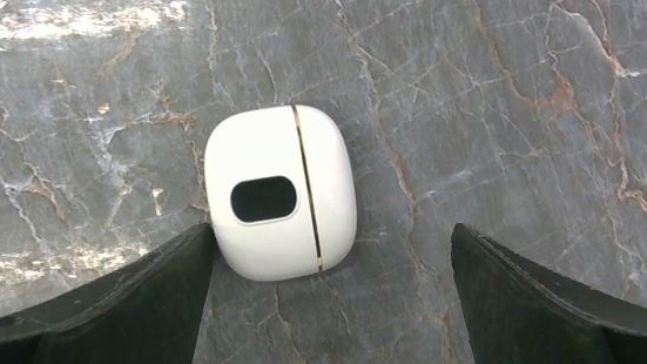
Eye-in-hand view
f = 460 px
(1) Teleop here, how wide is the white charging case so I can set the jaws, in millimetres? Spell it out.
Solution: Forty-three millimetres
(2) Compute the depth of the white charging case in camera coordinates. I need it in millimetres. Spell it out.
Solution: One hundred thirty-four millimetres
